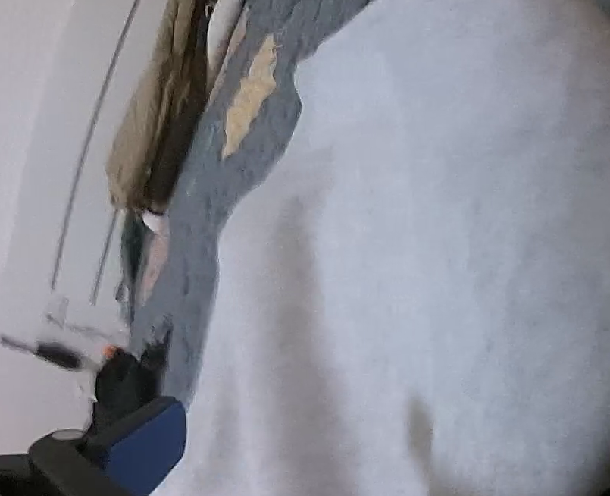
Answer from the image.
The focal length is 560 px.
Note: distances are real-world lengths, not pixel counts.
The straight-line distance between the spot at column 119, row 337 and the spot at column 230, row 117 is 4.4 feet.
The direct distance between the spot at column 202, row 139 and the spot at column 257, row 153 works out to 2.0 feet.
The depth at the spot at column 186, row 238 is 3.3 feet.
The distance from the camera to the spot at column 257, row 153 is 2.1 feet.
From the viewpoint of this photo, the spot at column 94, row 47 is 5.1 feet away.
